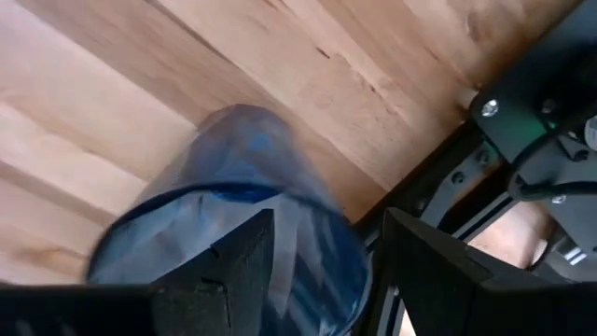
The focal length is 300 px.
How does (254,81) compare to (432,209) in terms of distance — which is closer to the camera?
(254,81)

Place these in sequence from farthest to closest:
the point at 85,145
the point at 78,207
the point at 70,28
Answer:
the point at 78,207, the point at 85,145, the point at 70,28

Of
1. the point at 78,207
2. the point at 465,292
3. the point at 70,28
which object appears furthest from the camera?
the point at 78,207

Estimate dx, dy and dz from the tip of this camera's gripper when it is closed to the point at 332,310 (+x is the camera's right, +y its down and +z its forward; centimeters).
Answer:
(0.0, 3.6, 0.6)

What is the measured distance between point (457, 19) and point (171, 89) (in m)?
0.172

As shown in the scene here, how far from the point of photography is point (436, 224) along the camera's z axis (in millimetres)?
215

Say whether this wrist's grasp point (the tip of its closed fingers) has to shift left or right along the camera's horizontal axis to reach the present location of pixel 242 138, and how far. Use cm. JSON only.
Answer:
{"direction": "left", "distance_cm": 3.8}

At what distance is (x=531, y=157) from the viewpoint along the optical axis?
19.7 cm

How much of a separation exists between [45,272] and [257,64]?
0.224 meters

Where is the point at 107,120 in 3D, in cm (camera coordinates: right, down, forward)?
(-11.7, -2.8, 17.9)

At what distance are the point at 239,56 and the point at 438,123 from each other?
0.454 feet

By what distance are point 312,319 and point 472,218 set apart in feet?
0.557

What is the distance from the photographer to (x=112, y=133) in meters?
0.182

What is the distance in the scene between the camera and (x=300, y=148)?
202mm

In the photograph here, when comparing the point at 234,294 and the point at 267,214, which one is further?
the point at 267,214

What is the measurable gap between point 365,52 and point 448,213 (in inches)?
5.56

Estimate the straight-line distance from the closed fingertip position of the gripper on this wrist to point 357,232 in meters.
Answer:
0.131

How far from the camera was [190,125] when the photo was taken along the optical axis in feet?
0.612

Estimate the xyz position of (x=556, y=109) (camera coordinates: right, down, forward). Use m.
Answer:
(0.153, -0.035, 0.182)

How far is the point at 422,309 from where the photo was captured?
0.261ft

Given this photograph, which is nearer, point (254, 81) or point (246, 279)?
point (246, 279)

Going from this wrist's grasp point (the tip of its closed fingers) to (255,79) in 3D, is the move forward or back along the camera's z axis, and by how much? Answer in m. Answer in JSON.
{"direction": "forward", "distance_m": 0.069}

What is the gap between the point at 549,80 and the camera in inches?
6.93

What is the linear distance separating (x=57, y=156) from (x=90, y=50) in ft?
0.236

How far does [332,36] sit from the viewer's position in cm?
17.2

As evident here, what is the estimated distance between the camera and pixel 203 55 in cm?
16.8

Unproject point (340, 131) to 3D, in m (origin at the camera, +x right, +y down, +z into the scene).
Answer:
(0.024, -0.024, 0.202)
